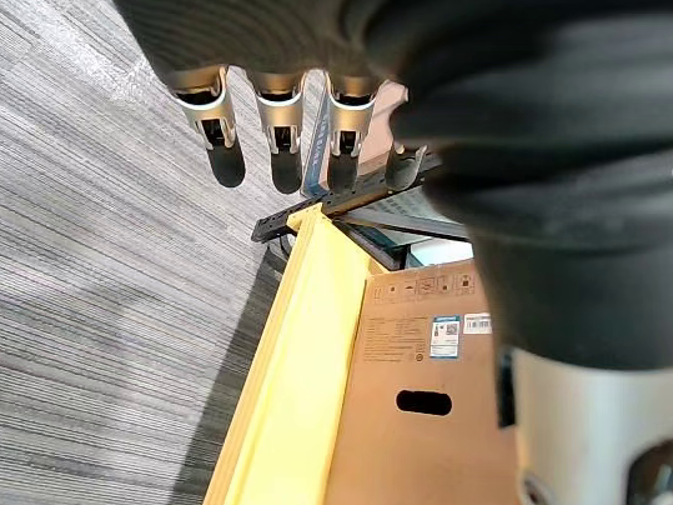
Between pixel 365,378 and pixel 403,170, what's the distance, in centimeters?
49.3
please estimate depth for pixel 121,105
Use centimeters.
62.1
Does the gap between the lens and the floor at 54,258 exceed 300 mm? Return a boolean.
true
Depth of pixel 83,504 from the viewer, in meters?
0.496
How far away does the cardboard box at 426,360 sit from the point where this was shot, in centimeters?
53.2
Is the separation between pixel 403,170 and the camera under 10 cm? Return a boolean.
false
